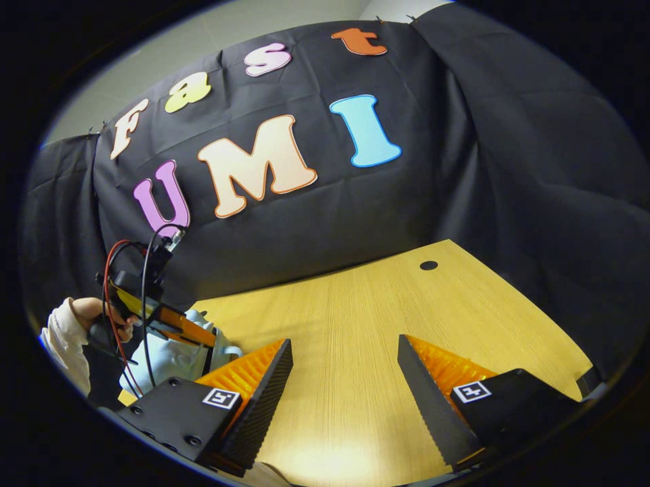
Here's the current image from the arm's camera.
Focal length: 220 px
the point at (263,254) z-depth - 0.77 m
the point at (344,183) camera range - 0.68 m
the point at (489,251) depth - 0.73 m
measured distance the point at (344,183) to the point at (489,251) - 0.70 m
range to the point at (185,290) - 0.83 m
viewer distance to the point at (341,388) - 0.31 m
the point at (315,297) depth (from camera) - 0.67 m
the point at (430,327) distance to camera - 0.39 m
